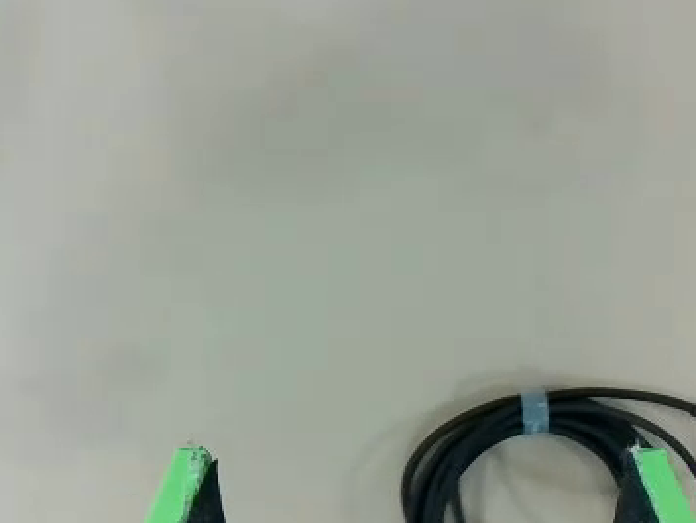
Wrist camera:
camera range to the spot at x=388, y=288	325 millimeters.
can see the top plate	False.
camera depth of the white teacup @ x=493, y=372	Can't see any white teacup.
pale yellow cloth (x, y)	Not found.
the coil @ x=590, y=400 distance from viewpoint	303 millimeters.
